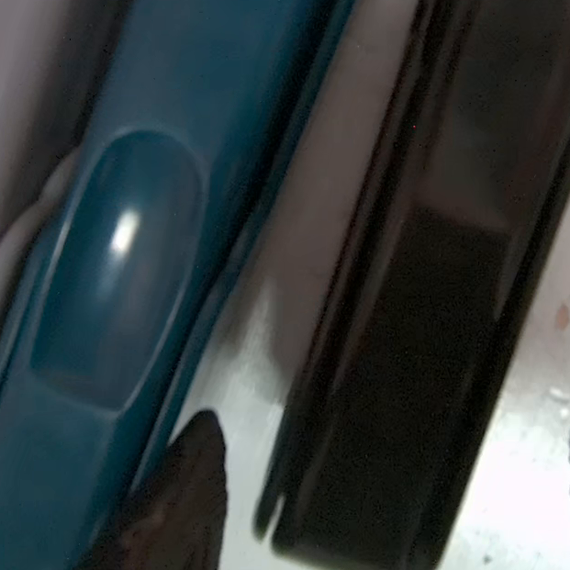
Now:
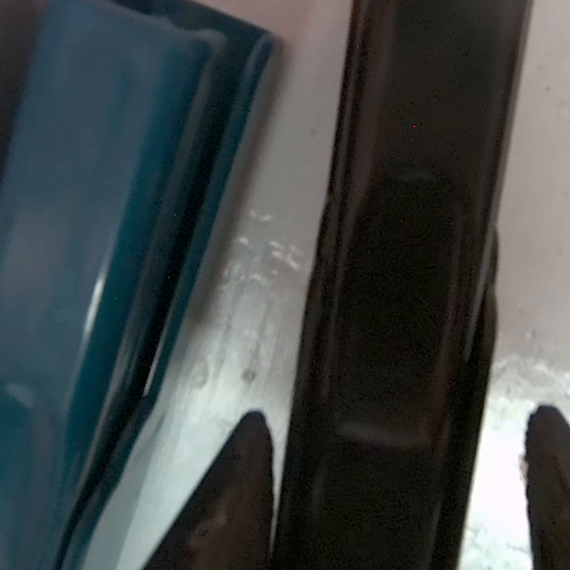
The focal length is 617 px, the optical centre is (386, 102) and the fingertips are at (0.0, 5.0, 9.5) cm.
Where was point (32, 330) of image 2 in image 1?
[184, 76]
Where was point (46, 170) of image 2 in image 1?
out of view
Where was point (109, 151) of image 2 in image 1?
out of view
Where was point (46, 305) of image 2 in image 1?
[201, 48]
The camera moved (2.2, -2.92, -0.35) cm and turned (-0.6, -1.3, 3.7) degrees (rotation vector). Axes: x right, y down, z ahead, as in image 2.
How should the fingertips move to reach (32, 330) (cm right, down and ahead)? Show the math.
Match in image 1: (184, 76)
Lens distortion: small
Without the rotation = (184, 76) rotated by (0.6, 1.3, -3.7) degrees = (198, 82)
Shift in y = 82 − 330 = -248 px
Pixels from centre = 82 − 102 = -20 px
Depth = (focal length × move down − pixels from centre × move ahead) / shift = (617 × (-2.92) − (-20) × (-0.35)) / (-248) = (-1801.64 − 7) / (-248) = -1808.64 / (-248) = 7.3 cm
Right of the camera ≈ -4.2 cm
Down from the camera ≈ 2.5 cm
Offset = (right, down, depth) − fingertips = (-4.2, 2.5, 7.3) − (0.0, 5.0, 9.5) = (-4.2, -2.5, -2.2) cm
If I closed now, would that point be between the fingertips? no
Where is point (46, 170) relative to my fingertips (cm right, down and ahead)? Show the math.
Match in image 1: out of view, so can't triangulate
Estimated depth ≈ 7.6 cm
Right of the camera = (x − centre x) × depth / focal length = (46 − 386) × 7.6 / 617 = -4.2 cm
Down from the camera = (y − centre y) × depth / focal length = (170 − 102) × 7.6 / 617 = 0.8 cm
Offset = (right, down, depth) − fingertips = (-4.2, 0.8, 7.6) − (0.0, 5.0, 9.5) = (-4.2, -4.2, -1.9) cm
If I closed now, would that point be between the fingertips? no
